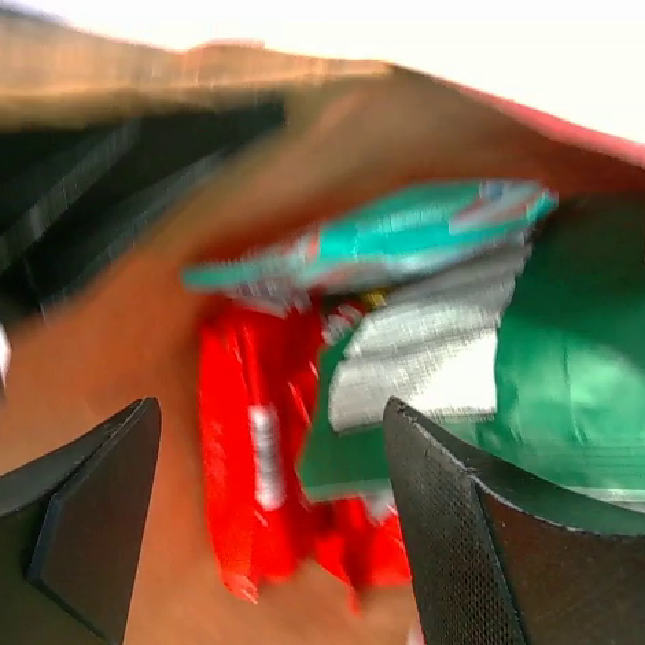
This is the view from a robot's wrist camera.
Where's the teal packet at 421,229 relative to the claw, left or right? right
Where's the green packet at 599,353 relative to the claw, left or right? right
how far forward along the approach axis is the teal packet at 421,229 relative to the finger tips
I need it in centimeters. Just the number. 5.2
